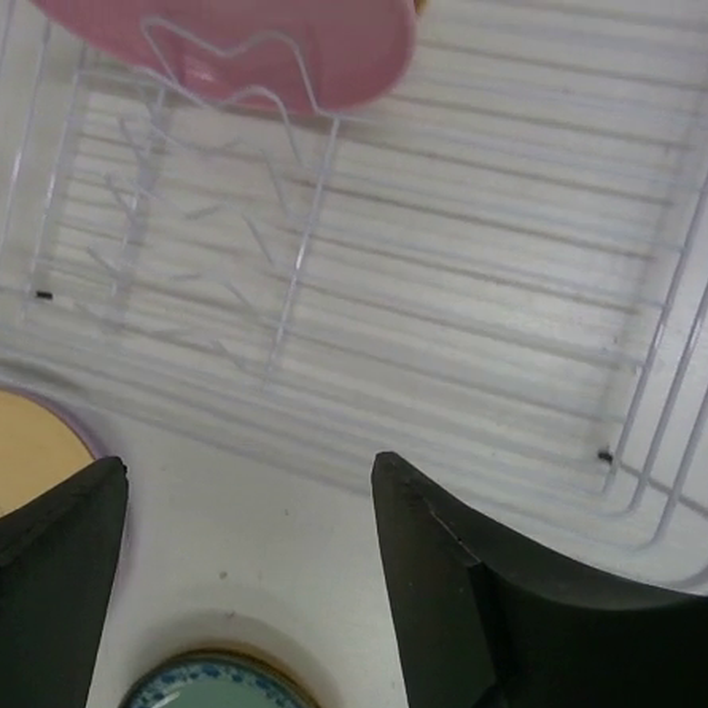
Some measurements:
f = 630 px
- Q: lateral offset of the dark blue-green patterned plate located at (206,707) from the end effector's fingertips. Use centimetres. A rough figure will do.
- 3 cm to the left.
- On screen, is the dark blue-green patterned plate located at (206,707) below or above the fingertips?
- Below.
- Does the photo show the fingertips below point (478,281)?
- Yes.
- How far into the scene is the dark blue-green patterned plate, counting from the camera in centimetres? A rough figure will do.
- 39 cm.
